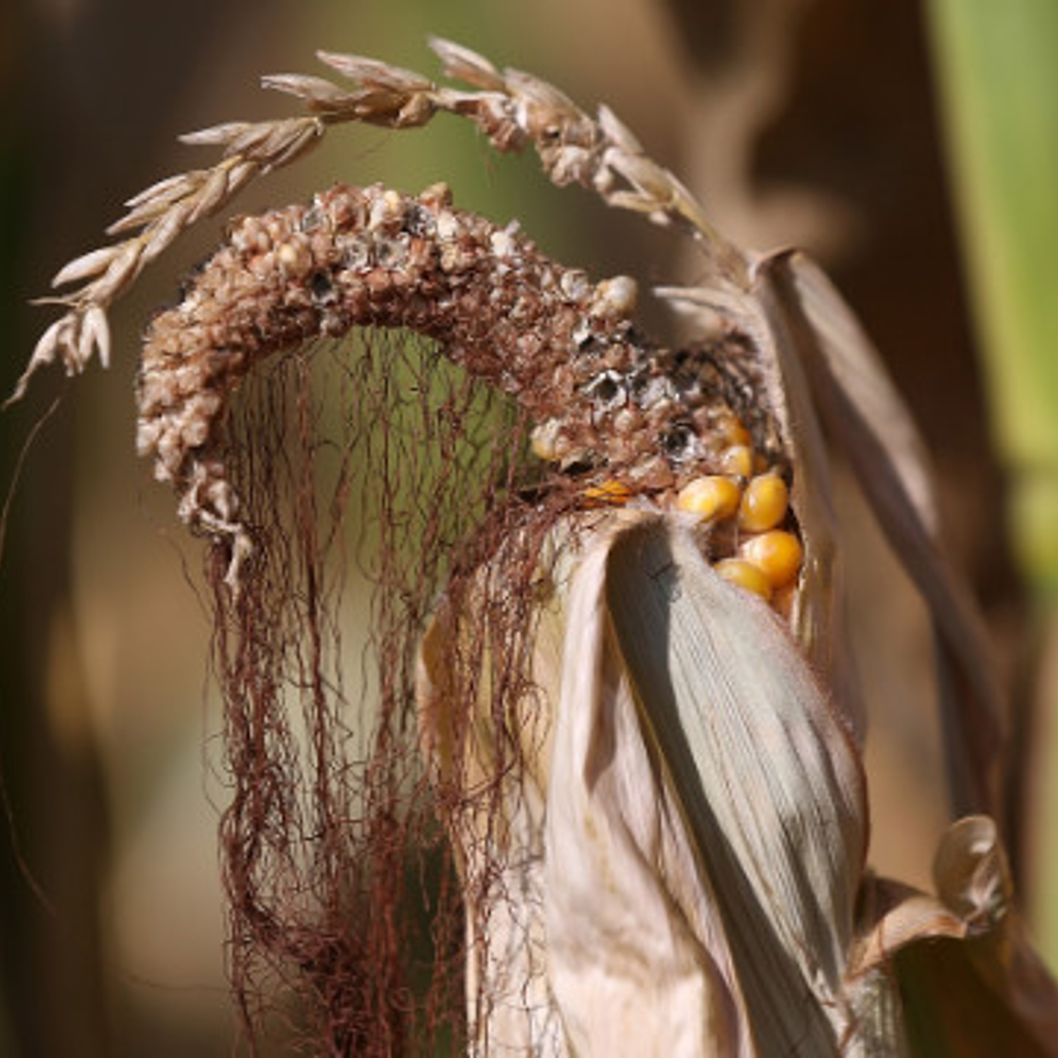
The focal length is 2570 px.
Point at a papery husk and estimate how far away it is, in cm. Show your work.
Pixel: (891, 498)
Endpoints: (792, 251), (997, 809)
Size in the image = √((997 − 792)² + (809 − 251)²) = 594 px
True size ≈ 8.5 cm
Distance from the camera = focal length × true size ÷ size in the image = 2570 × 8.5 ÷ 594 = 36.8 cm
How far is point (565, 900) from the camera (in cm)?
32.7
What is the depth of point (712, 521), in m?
0.34
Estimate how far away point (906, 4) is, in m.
0.48
